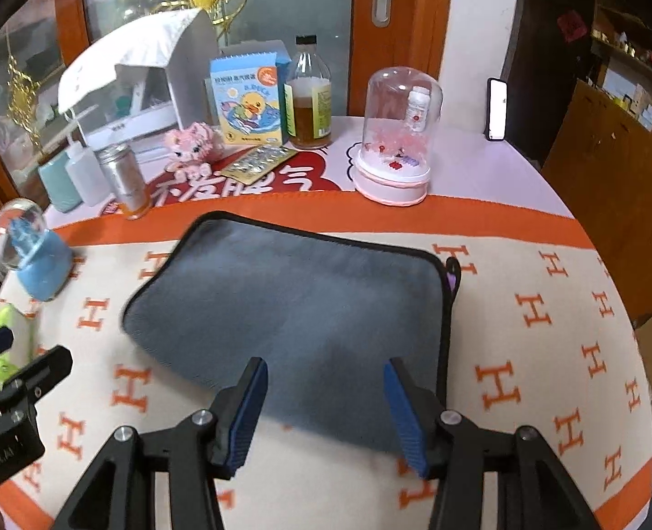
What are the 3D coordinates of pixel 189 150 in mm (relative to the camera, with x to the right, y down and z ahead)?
(-207, -180, 367)

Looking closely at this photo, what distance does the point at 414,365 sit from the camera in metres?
0.204

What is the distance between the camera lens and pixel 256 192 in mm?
371

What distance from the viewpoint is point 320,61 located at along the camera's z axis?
0.340 m

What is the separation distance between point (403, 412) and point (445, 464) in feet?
0.094

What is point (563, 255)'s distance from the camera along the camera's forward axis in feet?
1.025

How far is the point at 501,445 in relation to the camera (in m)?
0.058

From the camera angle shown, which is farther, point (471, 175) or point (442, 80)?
point (442, 80)

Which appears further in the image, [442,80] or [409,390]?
[442,80]

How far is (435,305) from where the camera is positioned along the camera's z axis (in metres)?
0.233

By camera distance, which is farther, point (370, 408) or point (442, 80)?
point (442, 80)

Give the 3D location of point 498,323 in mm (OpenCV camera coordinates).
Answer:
(179, 57, 245)

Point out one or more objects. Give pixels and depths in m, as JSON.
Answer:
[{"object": "towel", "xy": [297, 306], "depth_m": 0.246}]

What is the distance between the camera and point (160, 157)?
0.459m

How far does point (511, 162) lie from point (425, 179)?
0.329m

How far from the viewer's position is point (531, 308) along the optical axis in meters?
0.255

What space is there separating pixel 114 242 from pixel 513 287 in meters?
0.526

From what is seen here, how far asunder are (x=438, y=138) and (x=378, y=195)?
0.956 ft
